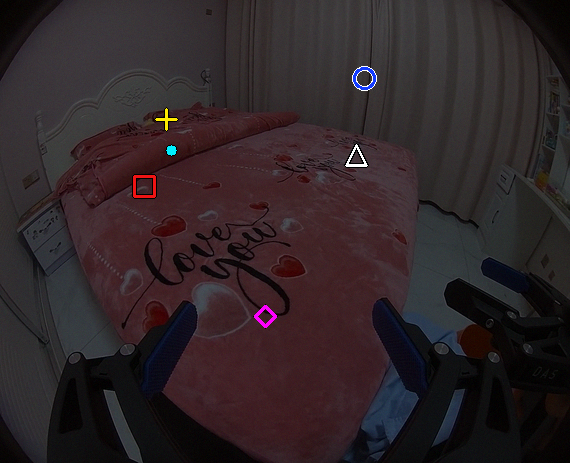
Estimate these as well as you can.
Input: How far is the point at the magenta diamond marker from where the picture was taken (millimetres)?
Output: 295 millimeters
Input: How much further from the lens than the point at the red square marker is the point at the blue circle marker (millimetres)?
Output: 676 millimeters
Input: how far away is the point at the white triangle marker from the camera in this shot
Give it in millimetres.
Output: 978 millimeters
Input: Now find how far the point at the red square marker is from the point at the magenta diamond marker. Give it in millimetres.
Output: 691 millimeters
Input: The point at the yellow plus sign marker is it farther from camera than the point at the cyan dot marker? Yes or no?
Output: Yes
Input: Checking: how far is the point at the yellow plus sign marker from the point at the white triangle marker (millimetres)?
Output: 1534 millimeters
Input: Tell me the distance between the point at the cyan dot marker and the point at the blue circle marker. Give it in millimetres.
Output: 1624 millimeters
